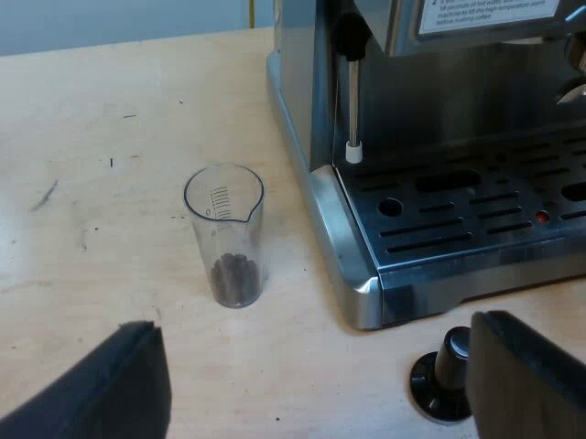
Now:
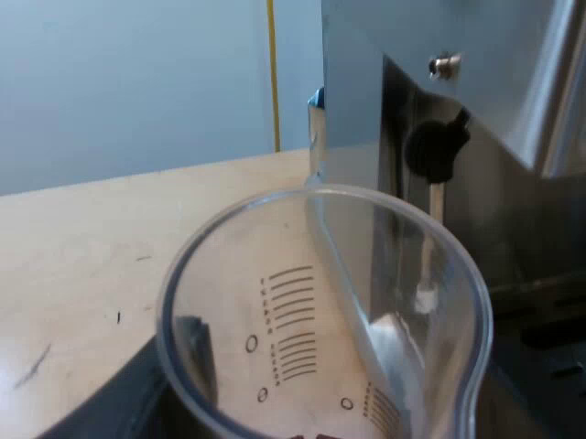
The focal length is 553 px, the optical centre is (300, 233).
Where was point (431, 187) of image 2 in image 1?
[350, 64]
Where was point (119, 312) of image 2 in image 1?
[111, 158]
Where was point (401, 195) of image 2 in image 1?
[334, 71]
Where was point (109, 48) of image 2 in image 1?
out of view
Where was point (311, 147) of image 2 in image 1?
[275, 26]
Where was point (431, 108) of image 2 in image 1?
[351, 2]
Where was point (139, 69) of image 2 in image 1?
out of view
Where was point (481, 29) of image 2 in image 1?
out of view
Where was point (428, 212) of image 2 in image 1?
[348, 83]
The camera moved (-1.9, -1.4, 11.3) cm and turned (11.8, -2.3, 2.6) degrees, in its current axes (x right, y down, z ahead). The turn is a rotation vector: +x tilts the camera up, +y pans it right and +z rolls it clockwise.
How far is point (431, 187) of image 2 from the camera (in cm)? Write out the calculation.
In image 1: (350, 64)
Lens distortion: small
With the camera's turn undone = (350, 64) rotated by (-11.8, 2.3, -2.6) degrees = (365, 180)
Parallax in x = 365 - 431 = -66 px
Pixels from centre = 365 - 300 = 65 px
Depth = (focal length × move right - pixels from centre × move ahead) / parallax = (553 × (-1.9) - 65 × 11.3) / (-66) = (-1050.7 - 734.5) / (-66) = -1785.2 / (-66) = 27.0 cm
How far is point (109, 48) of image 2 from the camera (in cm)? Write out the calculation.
In image 1: out of view, so can't triangulate
Estimated depth ≈ 95.9 cm
